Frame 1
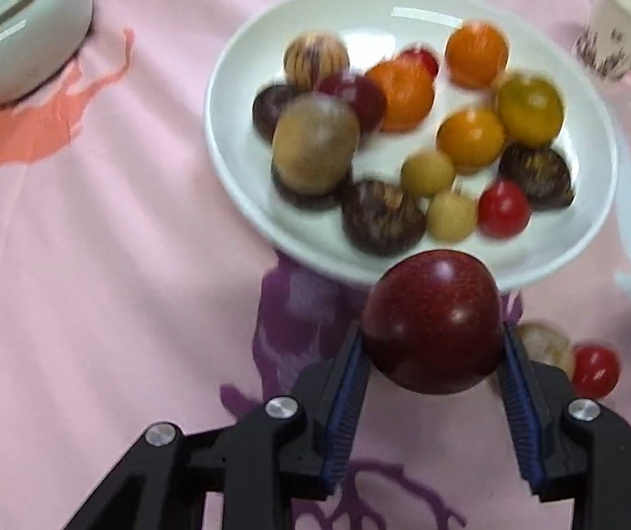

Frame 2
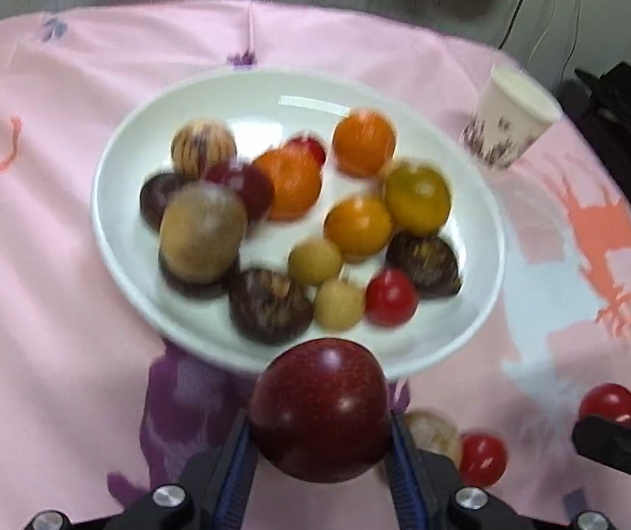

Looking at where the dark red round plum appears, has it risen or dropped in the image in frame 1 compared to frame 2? risen
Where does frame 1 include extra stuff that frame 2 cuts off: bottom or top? bottom
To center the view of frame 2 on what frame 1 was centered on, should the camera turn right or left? left
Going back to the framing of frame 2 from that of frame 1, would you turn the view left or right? right
